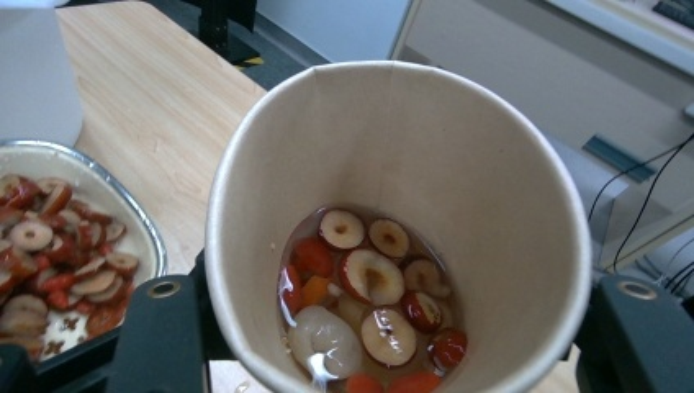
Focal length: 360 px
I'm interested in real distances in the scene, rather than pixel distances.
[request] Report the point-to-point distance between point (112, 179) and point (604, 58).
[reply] 133.2 centimetres
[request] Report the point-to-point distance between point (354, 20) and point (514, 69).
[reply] 68.9 centimetres
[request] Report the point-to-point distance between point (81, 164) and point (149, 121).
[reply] 23.2 centimetres
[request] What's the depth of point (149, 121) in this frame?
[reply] 40.9 centimetres
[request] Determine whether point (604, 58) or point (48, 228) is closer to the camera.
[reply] point (48, 228)
